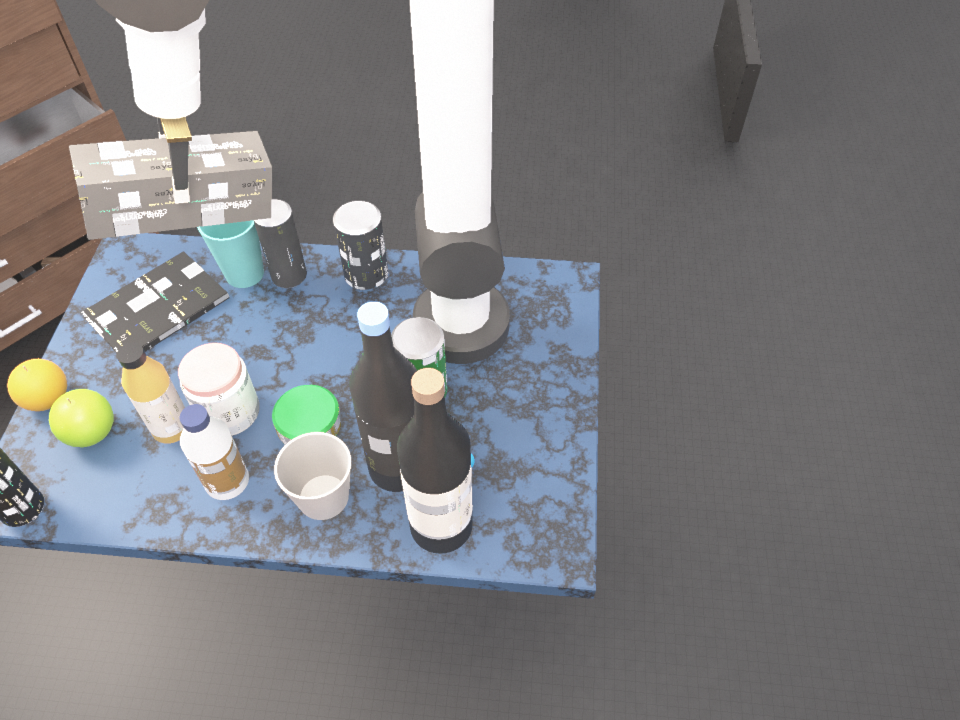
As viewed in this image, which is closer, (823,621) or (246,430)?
(246,430)

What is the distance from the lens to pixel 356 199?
90.48 inches

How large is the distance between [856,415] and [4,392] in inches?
76.09

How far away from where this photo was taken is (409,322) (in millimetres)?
1044

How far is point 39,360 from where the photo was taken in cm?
109.2

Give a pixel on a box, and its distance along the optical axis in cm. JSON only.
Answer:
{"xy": [145, 184], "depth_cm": 88.3}

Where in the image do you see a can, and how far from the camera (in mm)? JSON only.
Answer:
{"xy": [306, 412], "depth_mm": 1069}

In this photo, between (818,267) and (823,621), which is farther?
(818,267)

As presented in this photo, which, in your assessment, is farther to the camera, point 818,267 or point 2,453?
point 818,267

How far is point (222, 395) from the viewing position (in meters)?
1.02

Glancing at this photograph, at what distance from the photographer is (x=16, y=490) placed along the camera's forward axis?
970mm

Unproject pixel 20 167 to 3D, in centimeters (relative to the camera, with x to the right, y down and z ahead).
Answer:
(-93.0, -39.0, 169.8)

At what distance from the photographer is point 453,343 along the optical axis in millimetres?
1134

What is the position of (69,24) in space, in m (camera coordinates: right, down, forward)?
(-1.376, -1.125, 2.811)

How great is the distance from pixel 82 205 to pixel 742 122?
196.2 centimetres

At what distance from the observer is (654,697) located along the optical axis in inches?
59.73

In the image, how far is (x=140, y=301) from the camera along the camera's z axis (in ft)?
3.98

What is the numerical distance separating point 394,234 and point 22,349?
37.09 inches

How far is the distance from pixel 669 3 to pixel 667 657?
222.5cm
